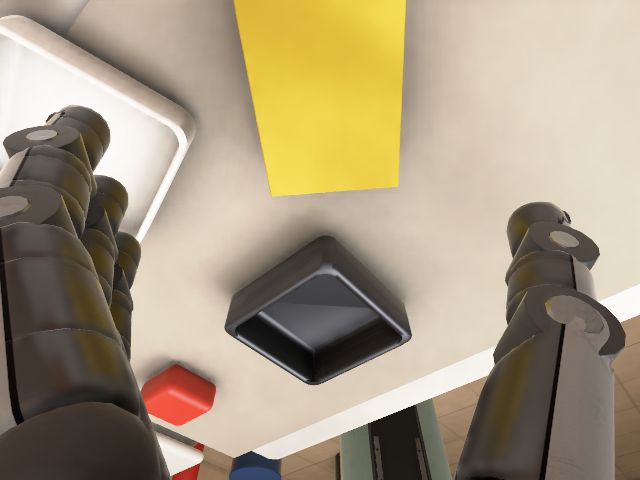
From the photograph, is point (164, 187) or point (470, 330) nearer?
point (164, 187)

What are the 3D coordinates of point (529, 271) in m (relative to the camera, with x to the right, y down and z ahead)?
(0.057, 0.009, 0.105)

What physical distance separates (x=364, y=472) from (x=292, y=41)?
84.2 cm

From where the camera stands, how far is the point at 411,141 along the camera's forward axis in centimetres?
23.1

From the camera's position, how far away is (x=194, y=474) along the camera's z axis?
207.2 cm

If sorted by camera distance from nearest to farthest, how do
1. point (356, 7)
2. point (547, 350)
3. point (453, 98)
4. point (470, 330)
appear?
point (547, 350)
point (356, 7)
point (453, 98)
point (470, 330)

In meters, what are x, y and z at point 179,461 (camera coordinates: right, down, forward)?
(-0.588, 0.926, 1.618)

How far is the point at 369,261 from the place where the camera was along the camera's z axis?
0.289 m

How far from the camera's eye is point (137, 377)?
38.1 cm

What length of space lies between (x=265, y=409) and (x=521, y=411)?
394mm

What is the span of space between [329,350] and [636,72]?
27.8 cm

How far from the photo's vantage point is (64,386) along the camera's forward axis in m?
0.043

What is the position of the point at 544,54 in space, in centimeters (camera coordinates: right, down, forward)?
(11.7, -9.7, 20.1)

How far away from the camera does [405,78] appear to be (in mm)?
208

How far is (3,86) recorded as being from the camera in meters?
0.204

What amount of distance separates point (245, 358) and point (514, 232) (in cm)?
29.2

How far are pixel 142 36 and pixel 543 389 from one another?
0.223m

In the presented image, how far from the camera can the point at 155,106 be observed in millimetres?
197

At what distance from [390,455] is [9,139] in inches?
35.36

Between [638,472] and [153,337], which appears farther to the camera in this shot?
[638,472]

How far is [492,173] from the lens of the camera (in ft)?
0.800

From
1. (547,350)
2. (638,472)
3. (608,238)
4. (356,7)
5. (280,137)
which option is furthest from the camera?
(638,472)

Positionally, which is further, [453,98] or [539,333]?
[453,98]
